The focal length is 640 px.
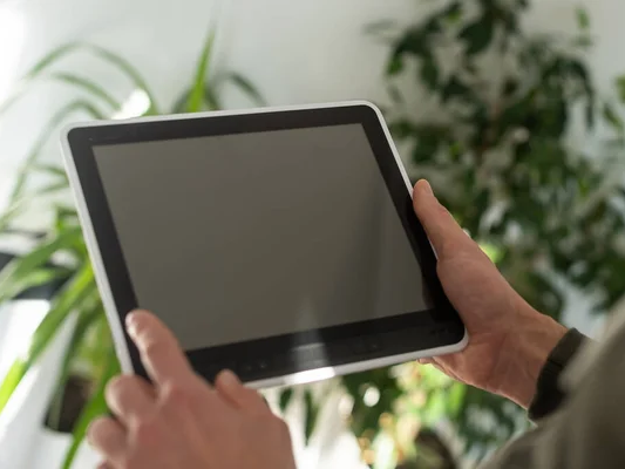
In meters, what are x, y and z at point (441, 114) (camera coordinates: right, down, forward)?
(0.28, -0.26, 1.39)

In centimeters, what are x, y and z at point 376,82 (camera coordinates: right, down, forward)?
(13, -31, 130)

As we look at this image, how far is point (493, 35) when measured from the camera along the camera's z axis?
1211 mm

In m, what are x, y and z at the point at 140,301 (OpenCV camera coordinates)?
(-0.15, 0.06, 0.54)

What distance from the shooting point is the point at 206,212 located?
605 mm

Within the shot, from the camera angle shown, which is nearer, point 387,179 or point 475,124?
point 387,179

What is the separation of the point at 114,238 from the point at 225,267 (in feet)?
0.34

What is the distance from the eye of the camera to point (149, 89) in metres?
1.09

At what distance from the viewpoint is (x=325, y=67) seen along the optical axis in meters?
1.24

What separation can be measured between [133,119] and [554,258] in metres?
0.96

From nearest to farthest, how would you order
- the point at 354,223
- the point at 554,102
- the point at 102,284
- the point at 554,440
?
the point at 554,440 → the point at 102,284 → the point at 354,223 → the point at 554,102

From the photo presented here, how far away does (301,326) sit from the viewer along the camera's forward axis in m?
0.59

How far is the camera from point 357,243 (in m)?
0.65

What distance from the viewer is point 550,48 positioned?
1.34 m

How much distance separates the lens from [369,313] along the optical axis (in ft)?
2.05

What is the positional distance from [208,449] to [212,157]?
0.30 metres

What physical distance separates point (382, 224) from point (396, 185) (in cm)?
5

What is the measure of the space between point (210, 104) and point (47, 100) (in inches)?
10.3

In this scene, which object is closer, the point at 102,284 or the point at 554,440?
the point at 554,440

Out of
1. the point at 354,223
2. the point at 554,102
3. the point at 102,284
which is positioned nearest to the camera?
the point at 102,284

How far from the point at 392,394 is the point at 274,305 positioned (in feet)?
1.94

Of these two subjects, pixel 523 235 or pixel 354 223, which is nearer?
pixel 354 223

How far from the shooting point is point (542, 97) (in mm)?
1265
